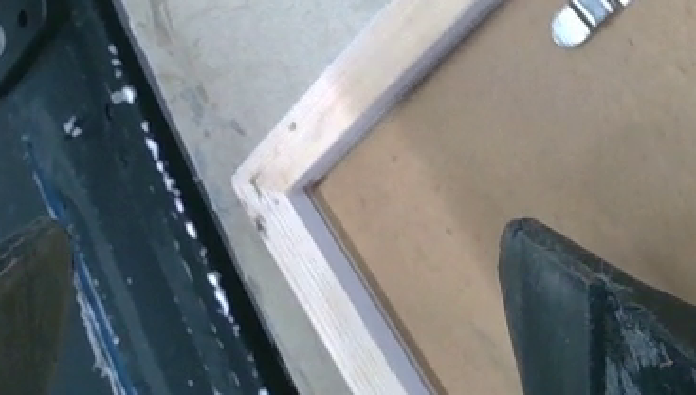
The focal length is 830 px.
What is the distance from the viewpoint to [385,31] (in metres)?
0.186

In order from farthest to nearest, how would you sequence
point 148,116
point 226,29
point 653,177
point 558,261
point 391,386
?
point 148,116
point 226,29
point 391,386
point 653,177
point 558,261

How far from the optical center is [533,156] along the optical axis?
0.589 feet

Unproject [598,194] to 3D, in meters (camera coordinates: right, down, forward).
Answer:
(0.051, -0.001, 0.172)

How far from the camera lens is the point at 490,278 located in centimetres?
19.0

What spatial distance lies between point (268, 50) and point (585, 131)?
0.100m

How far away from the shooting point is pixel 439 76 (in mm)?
191

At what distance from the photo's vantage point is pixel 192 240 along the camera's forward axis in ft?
0.859

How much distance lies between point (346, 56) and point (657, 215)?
0.076m

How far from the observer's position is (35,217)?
309mm

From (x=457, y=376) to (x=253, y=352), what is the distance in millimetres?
77

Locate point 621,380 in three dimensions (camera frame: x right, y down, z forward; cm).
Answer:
(3.2, 2.1, 10.1)

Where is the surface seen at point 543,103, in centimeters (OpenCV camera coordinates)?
(4.1, -2.0, 17.6)

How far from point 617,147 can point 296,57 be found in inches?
3.78

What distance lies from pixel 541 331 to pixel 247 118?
135 millimetres

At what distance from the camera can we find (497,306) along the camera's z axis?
0.623ft

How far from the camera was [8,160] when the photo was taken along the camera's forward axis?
0.316 m

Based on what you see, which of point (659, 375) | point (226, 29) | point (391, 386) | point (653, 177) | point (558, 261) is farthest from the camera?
point (226, 29)

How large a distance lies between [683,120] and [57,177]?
222mm

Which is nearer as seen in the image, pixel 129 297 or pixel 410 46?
pixel 410 46

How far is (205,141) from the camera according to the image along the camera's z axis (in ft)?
0.838

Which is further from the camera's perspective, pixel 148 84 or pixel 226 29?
pixel 148 84

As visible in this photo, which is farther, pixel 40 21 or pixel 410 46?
pixel 40 21
